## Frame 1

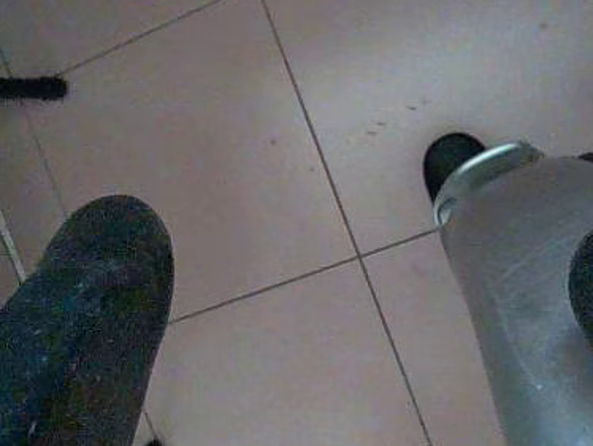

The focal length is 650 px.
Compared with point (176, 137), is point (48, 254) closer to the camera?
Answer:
Yes.
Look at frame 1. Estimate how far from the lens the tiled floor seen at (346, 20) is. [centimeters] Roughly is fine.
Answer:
About 59 centimeters.
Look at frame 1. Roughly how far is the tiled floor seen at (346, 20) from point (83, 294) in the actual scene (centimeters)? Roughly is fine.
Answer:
About 56 centimeters.
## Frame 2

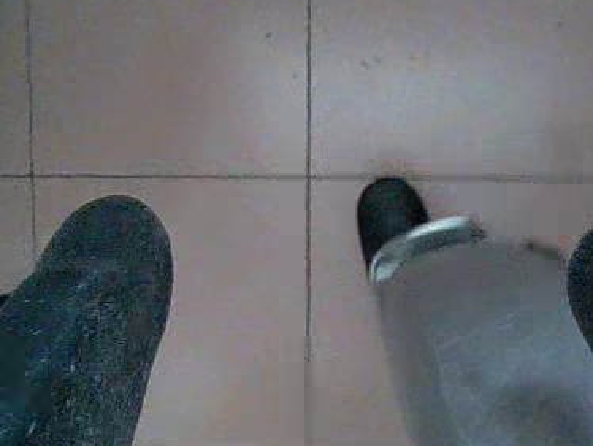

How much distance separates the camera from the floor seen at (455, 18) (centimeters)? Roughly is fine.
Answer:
About 58 centimeters.
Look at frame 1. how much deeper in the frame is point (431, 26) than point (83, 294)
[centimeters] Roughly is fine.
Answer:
About 50 centimeters.
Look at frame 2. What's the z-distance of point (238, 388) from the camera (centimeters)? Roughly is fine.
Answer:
About 66 centimeters.
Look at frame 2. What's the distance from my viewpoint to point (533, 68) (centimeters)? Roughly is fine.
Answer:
About 58 centimeters.
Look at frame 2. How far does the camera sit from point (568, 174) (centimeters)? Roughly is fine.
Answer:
About 59 centimeters.
